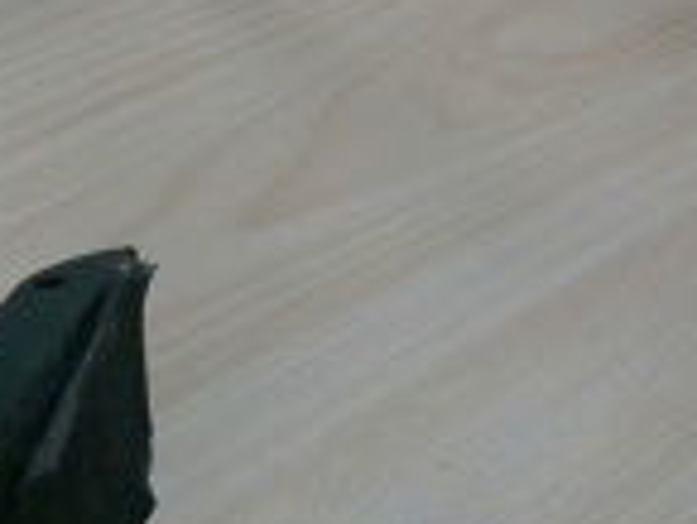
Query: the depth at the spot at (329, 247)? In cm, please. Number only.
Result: 22.6
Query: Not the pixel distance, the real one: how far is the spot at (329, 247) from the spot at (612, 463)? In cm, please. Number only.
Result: 7.4
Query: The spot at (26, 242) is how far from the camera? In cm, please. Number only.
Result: 22.2
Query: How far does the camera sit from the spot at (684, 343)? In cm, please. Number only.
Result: 21.4
